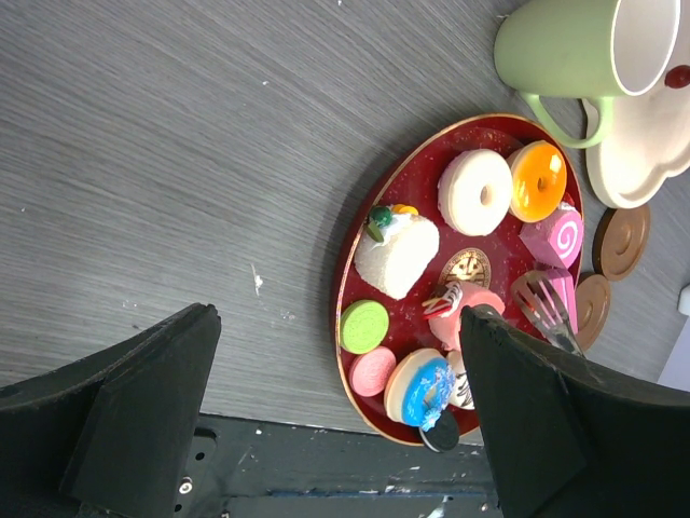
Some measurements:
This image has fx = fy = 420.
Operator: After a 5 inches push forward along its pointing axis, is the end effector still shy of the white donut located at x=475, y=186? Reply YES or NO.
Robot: YES
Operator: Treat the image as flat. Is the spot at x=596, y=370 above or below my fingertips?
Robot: below
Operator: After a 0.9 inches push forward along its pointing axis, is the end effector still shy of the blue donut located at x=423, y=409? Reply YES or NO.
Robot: YES
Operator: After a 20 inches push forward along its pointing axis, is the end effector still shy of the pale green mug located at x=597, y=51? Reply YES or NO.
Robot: NO
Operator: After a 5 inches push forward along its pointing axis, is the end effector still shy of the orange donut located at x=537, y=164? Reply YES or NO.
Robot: YES
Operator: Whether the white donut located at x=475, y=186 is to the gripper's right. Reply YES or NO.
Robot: YES
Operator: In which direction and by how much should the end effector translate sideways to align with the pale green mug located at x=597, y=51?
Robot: right by 6.5 inches
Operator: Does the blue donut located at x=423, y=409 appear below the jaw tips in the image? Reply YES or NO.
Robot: YES
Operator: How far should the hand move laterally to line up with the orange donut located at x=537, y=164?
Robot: right by 6.6 inches
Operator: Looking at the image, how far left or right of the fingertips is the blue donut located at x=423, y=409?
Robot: right by 2.7 inches
